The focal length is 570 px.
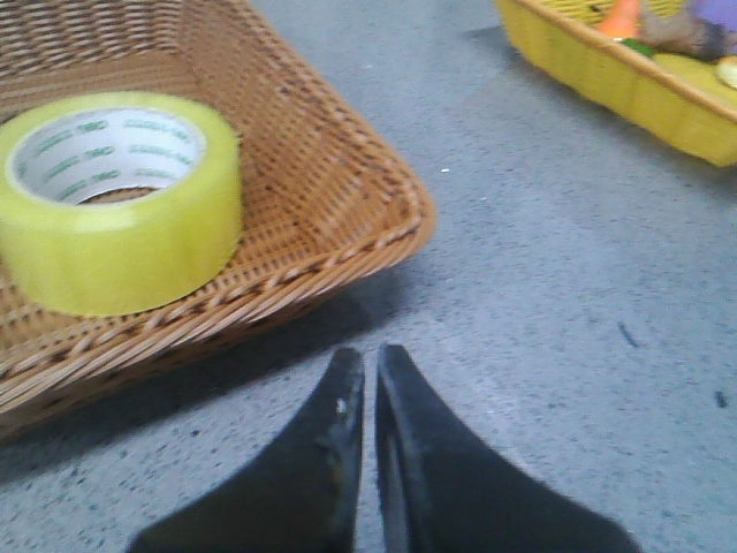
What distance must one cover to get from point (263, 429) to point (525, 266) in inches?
6.72

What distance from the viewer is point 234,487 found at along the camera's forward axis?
0.205 ft

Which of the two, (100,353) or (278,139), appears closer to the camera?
(100,353)

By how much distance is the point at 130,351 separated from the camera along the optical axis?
0.183 m

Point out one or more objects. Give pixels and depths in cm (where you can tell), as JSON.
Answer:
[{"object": "yellow tape roll", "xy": [116, 203]}, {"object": "brown wicker basket", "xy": [346, 196], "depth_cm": 28.3}]

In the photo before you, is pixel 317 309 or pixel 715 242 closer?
pixel 317 309

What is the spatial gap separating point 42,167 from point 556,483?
10.18 inches

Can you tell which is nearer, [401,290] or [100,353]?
[100,353]

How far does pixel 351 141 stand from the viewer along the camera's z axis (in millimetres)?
283

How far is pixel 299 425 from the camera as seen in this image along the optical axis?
0.080 m

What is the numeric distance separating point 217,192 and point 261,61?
0.428 feet

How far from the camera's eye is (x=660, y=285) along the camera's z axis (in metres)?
0.323

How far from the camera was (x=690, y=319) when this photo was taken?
306mm

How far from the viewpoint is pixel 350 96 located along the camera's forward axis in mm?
437

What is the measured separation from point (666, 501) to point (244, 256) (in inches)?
8.45

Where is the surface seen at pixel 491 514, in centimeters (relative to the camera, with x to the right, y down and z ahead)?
(1.2, 2.6, 5.7)

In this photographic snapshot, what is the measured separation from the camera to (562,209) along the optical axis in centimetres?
36.4

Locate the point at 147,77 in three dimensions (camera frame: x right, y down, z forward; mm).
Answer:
(-152, -121, 394)
